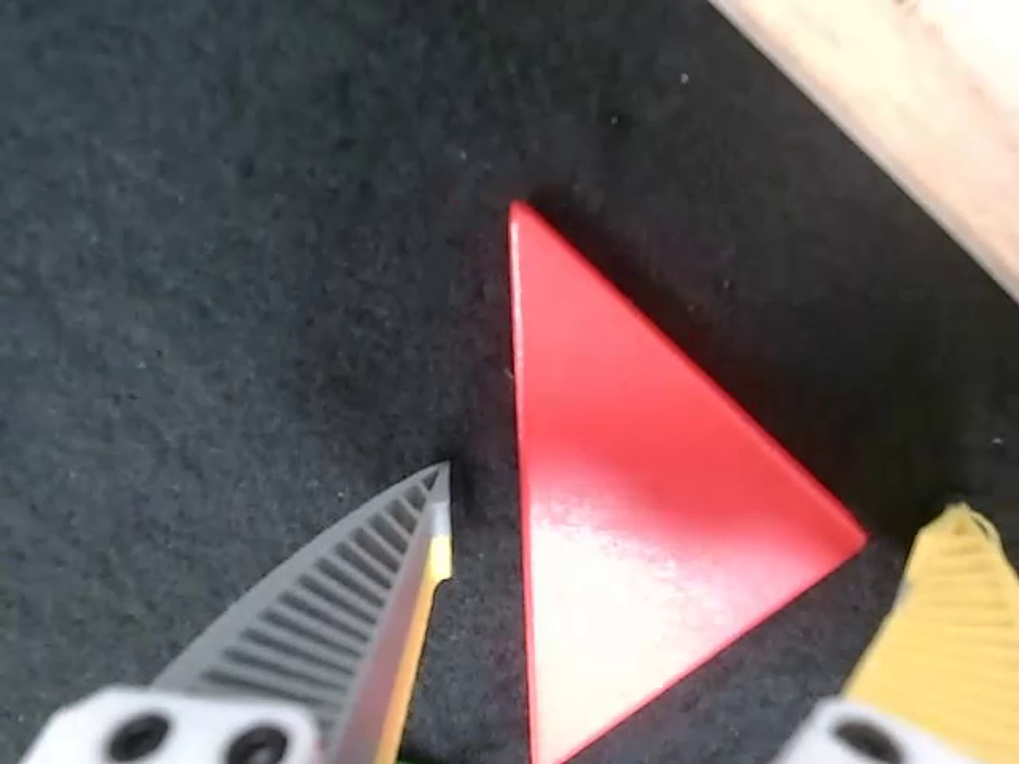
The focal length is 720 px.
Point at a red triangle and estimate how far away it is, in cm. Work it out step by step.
Pixel: (677, 529)
Edge pixels: (523, 484), (804, 472)
Size in the image = √((804 − 523)² + (484 − 472)²) = 281 px
Physical size ≈ 4.1 cm
Depth = focal length × physical size / size in the image = 720 × 4.1 / 281 = 10.5 cm
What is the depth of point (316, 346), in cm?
10.7
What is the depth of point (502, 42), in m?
0.094
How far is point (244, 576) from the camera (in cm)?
12.1
